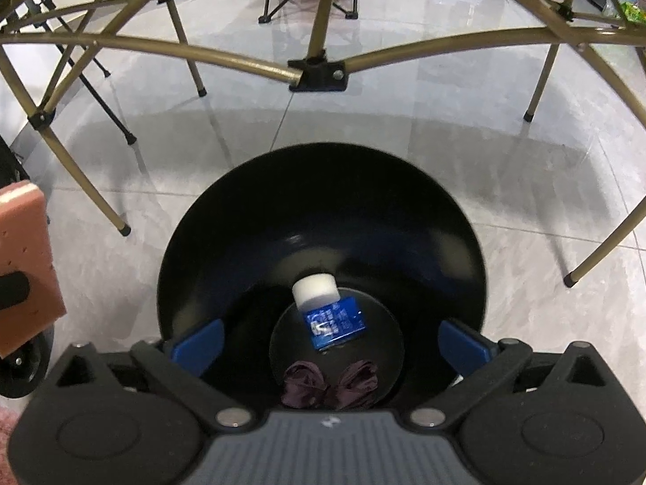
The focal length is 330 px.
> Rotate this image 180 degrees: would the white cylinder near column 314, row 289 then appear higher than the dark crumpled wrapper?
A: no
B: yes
A
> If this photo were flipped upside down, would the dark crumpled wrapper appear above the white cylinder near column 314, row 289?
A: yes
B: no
A
